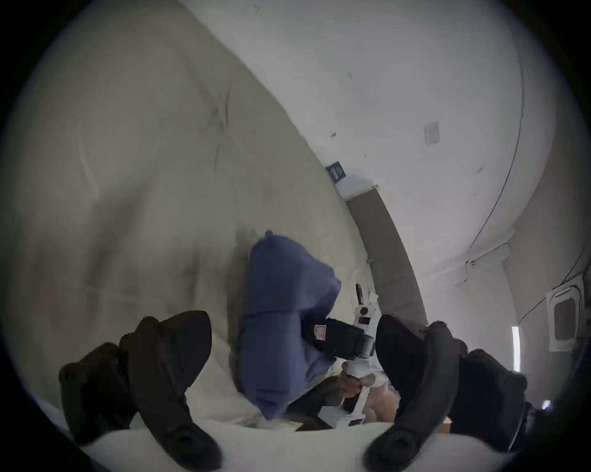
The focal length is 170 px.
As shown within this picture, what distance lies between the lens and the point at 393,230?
1123 millimetres

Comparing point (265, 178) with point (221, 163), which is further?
point (265, 178)

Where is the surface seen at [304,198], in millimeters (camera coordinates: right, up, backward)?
(25, 107, -475)

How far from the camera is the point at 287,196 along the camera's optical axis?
1.191ft

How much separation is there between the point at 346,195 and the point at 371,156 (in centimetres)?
43.5

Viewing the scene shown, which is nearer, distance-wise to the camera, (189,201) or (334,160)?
(189,201)

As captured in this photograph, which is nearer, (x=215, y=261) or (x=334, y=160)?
(x=215, y=261)

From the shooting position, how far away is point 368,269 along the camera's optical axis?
3.342ft

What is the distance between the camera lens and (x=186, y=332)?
60 mm

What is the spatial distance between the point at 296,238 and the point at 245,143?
203mm

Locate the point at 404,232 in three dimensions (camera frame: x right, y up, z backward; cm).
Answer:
(155.3, 6.2, -218.1)

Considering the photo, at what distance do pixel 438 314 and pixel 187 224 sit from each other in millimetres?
3997

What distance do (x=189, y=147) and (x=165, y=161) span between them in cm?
4.3

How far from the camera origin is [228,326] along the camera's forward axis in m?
0.145

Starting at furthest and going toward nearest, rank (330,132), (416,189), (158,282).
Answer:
(416,189), (330,132), (158,282)

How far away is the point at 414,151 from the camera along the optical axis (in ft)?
3.721

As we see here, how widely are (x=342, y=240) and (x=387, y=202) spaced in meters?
1.256

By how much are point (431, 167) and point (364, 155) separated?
2.534 feet

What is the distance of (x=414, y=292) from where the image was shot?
0.870 metres

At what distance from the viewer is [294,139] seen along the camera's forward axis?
69.5 centimetres

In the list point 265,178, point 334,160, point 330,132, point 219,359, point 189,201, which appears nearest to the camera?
point 219,359

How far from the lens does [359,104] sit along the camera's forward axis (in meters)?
0.854

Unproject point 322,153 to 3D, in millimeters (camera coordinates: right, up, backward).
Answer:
(191, 605, -1171)
